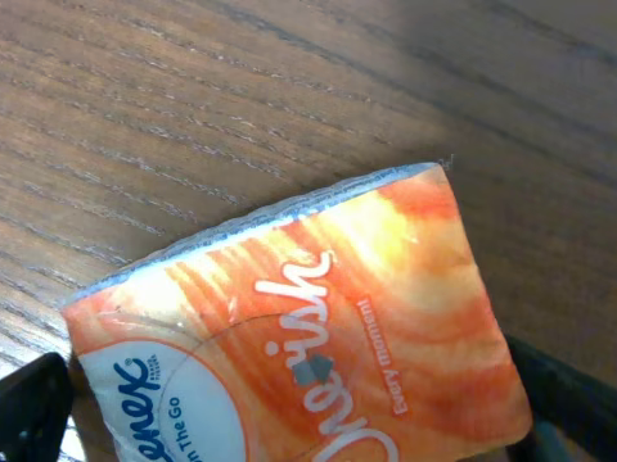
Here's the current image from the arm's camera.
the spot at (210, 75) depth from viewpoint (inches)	4.0
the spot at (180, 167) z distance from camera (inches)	3.9
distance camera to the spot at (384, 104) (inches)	4.2
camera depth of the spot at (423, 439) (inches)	3.0
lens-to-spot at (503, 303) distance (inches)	4.2
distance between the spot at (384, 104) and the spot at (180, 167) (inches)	2.1
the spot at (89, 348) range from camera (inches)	2.7
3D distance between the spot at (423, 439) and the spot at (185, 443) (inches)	1.7
